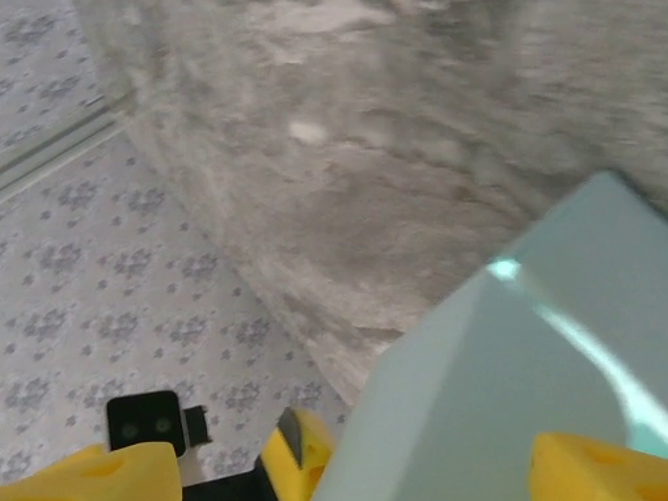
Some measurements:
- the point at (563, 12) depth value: 11.3 cm
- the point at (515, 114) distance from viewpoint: 14.2 cm
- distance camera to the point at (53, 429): 62.4 cm
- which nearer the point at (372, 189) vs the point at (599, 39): The point at (599, 39)
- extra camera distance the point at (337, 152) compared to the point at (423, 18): 9.3 cm
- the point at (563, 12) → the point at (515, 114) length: 3.2 cm
